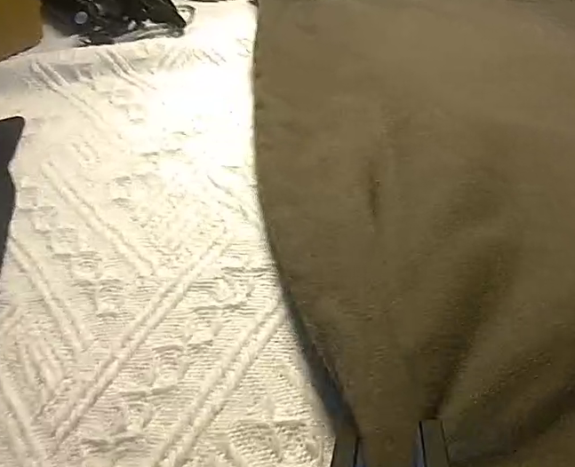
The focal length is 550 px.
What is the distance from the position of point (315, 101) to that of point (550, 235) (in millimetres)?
111

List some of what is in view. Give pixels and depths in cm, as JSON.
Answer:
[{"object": "grey-brown garment", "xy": [573, 190], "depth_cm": 18.1}]

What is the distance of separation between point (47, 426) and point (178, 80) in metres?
0.180

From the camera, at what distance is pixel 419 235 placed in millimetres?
165

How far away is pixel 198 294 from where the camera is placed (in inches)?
6.56

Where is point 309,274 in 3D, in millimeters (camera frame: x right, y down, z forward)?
(6, 12, 159)

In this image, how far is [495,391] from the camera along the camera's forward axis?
128 millimetres

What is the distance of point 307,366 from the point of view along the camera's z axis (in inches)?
5.79

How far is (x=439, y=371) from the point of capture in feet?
0.438

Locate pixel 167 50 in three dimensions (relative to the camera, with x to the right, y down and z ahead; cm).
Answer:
(-6.5, -9.6, 27.3)

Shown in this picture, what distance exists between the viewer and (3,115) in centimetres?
25.0

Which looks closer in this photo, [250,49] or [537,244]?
[537,244]

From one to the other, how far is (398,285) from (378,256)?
0.012 meters

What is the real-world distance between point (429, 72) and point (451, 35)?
0.163 feet

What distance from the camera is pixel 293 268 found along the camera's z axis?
16.2cm

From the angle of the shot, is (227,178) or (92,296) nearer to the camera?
(92,296)

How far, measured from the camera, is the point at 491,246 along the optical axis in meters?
0.161

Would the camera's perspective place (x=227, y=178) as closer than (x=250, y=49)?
Yes
